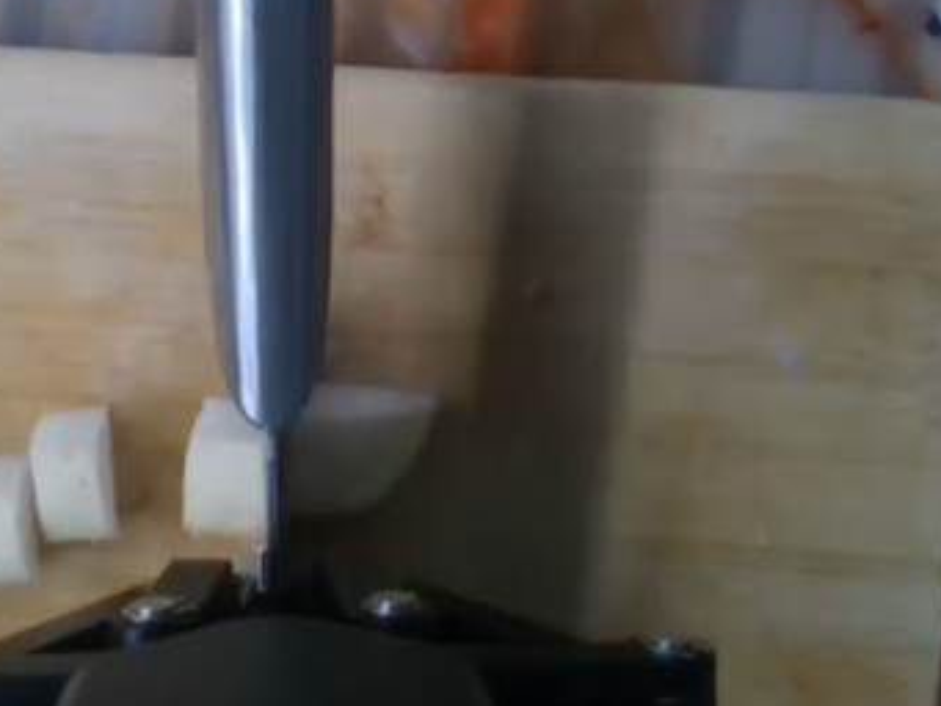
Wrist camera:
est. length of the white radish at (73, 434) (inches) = 1
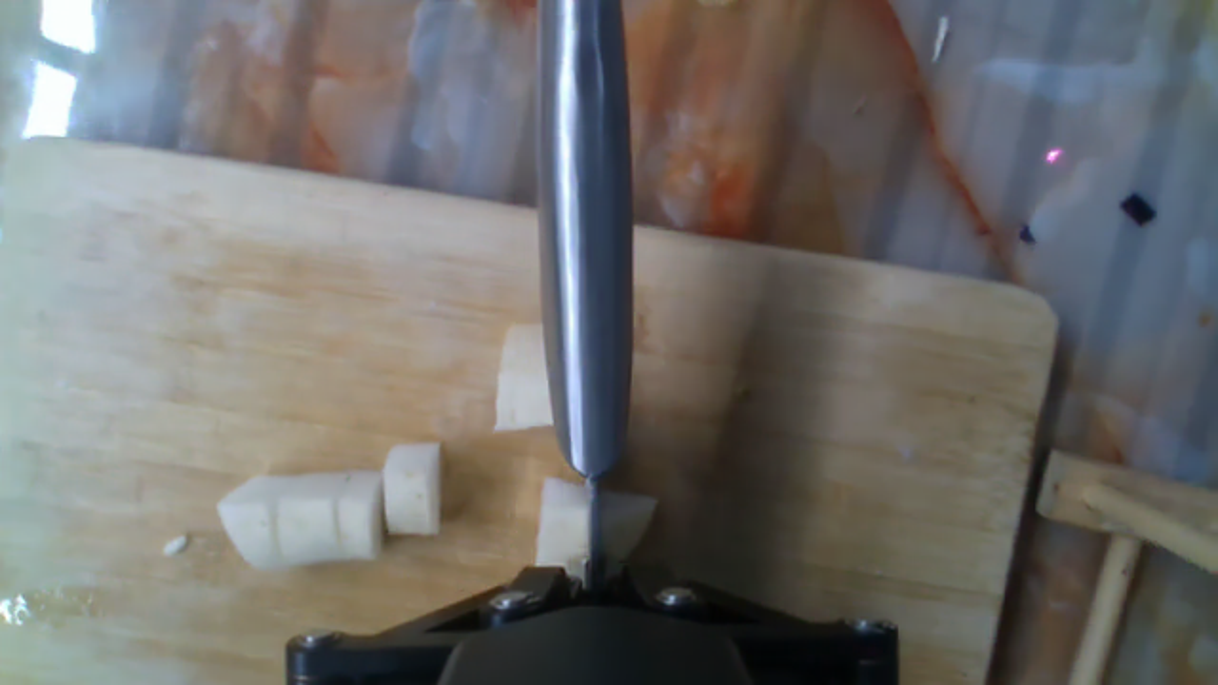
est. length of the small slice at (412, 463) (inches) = 1
